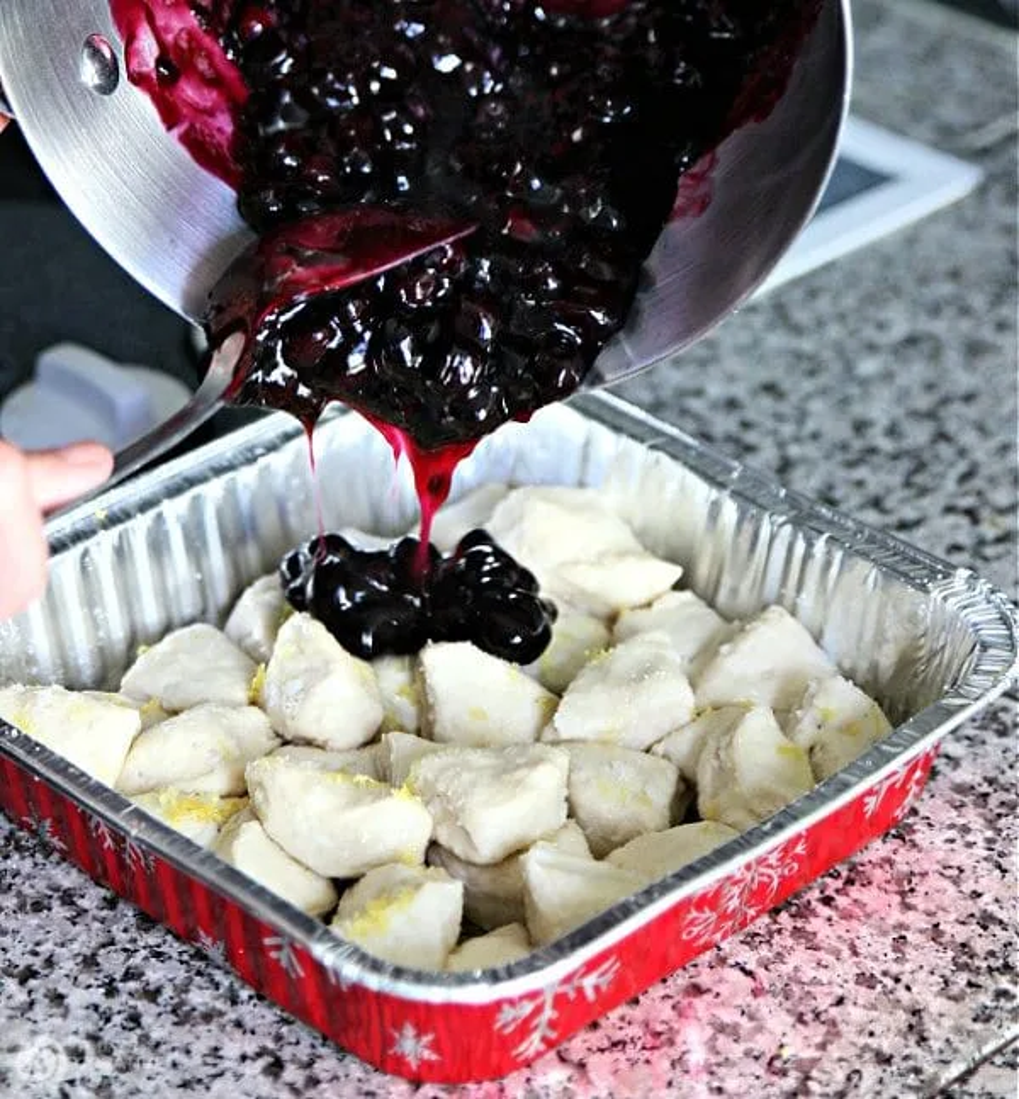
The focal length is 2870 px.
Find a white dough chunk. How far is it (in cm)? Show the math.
Location: (337, 817)
Endpoints: (248, 789), (427, 846)
Apparent span = sqrt((427 - 248)**2 + (846 - 789)**2) = 188 px
True span ~ 3.9 cm
Depth = focal length * true span / apparent span = 2870 * 3.9 / 188 = 59.5 cm
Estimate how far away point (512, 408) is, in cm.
63.4
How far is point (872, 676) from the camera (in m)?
0.674
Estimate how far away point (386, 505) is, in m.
0.733
